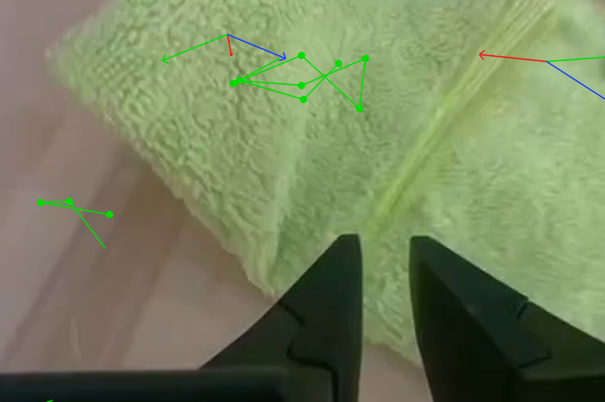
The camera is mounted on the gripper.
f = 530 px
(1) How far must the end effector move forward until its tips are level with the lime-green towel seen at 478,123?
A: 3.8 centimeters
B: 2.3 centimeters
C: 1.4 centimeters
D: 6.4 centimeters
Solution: D
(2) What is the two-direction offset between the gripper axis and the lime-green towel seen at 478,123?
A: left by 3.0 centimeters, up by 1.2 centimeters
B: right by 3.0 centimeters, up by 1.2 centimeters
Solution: B
